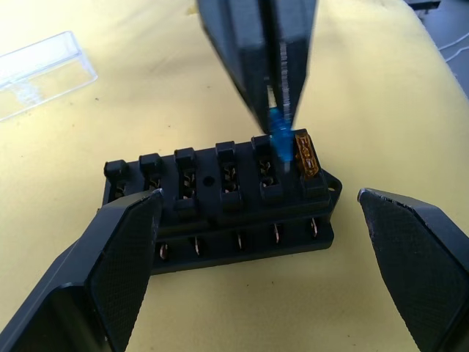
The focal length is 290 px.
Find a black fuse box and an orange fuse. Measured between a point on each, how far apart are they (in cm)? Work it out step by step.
Black fuse box: at (220, 209), depth ≈ 11.0 cm
Orange fuse: at (305, 155), depth ≈ 10.8 cm
Difference in the image plane ≈ 3.8 cm
Depth difference = 11.0 - 10.8 = 0.2 cm
Straight-line distance = √(difference in the image plane² + depth difference²) = √(3.8² + 0.2²) = 3.8 cm
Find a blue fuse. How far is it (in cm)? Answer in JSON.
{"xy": [278, 144], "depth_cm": 10.0}
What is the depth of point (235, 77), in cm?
8.3
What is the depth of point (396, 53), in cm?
19.4
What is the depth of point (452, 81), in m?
0.17
